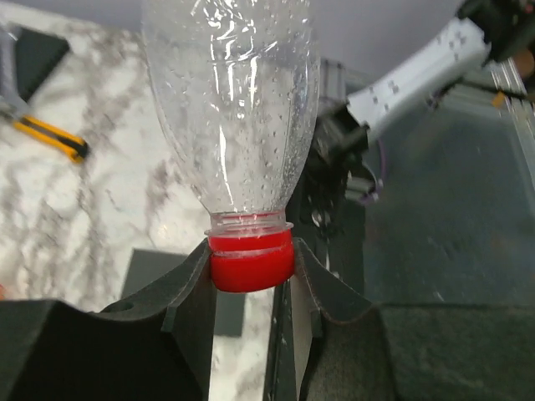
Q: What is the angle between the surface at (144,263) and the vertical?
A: around 89°
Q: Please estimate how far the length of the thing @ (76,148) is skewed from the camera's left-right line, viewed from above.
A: around 27°
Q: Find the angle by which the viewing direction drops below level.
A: around 59°
